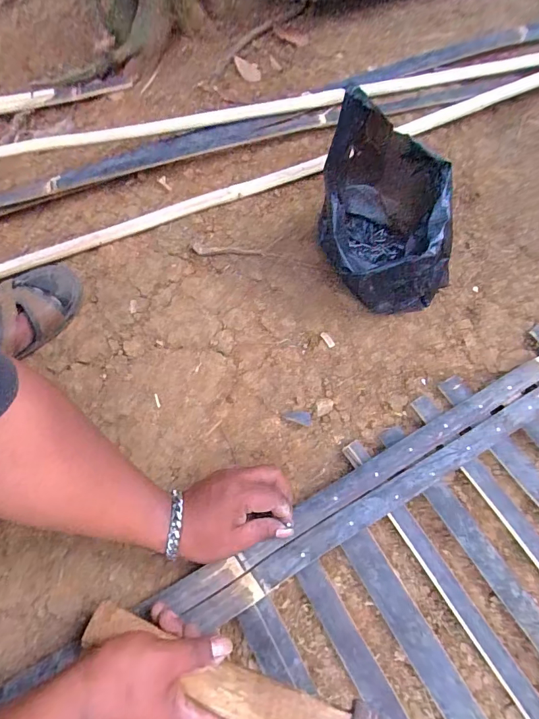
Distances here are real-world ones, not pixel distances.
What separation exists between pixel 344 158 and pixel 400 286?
6.88 inches

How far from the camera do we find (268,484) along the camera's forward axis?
0.401m

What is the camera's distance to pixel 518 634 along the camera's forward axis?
39.2 centimetres

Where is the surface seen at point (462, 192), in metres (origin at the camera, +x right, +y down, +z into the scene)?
(0.301, -0.260, 0.616)

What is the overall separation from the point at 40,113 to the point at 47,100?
0.090 ft

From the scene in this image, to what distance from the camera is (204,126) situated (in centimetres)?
63.6

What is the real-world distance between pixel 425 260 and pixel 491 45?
0.559 m

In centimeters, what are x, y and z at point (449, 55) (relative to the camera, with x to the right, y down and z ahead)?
(31.1, -52.5, 68.5)

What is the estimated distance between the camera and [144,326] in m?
0.530

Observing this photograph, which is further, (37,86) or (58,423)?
(37,86)

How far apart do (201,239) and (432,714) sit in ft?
1.963

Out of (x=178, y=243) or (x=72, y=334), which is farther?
(x=178, y=243)

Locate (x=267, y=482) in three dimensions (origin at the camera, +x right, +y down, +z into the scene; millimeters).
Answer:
(-2, 125, 402)

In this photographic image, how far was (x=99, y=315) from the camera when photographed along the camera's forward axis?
0.533m

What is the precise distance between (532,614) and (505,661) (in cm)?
5.2

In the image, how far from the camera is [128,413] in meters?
0.485

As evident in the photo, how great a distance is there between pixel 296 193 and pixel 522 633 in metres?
0.603

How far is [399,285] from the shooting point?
0.490 m

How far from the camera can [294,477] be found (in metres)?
0.465

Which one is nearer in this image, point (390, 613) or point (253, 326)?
point (390, 613)

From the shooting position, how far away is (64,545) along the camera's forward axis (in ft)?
1.413

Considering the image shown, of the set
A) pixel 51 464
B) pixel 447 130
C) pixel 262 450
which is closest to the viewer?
pixel 51 464

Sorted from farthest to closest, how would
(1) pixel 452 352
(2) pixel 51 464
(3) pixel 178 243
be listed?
(3) pixel 178 243, (1) pixel 452 352, (2) pixel 51 464
